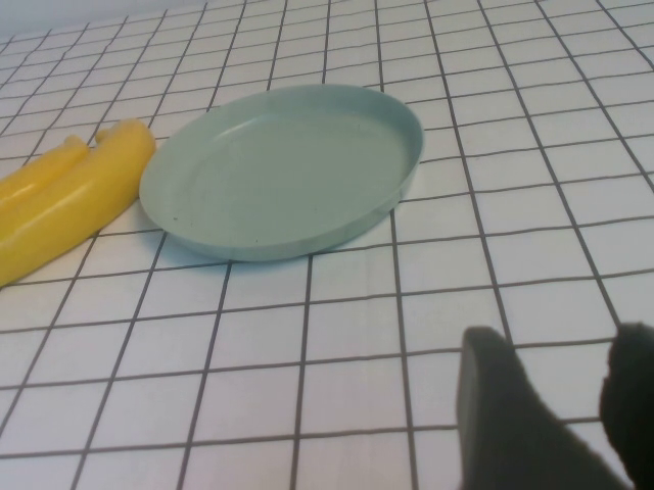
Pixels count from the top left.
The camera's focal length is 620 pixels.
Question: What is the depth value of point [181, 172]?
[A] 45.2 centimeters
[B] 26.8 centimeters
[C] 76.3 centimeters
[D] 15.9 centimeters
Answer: A

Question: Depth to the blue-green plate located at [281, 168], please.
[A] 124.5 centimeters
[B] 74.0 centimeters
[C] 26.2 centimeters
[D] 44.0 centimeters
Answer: D

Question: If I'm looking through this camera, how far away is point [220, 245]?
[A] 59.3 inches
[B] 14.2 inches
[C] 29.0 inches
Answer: B

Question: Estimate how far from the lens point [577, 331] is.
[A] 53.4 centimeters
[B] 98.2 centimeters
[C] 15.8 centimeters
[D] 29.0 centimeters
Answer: D

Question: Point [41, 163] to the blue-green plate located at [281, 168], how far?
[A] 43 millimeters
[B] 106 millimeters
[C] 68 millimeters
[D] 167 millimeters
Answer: D

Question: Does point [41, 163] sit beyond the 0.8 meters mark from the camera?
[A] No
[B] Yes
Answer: A

